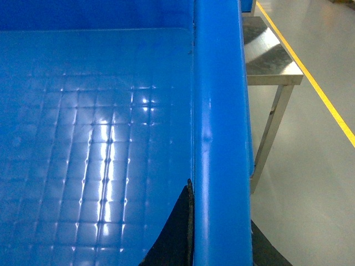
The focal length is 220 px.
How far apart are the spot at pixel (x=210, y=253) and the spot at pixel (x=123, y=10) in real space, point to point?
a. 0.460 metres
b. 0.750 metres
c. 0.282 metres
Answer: c
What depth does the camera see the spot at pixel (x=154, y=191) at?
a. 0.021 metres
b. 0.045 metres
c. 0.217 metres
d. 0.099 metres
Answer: c
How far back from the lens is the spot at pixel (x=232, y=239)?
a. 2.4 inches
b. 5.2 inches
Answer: a
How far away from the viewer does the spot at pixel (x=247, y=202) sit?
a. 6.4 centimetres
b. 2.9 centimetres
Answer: a
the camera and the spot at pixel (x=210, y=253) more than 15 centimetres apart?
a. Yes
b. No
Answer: b
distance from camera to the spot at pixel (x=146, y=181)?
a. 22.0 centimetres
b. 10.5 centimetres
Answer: a
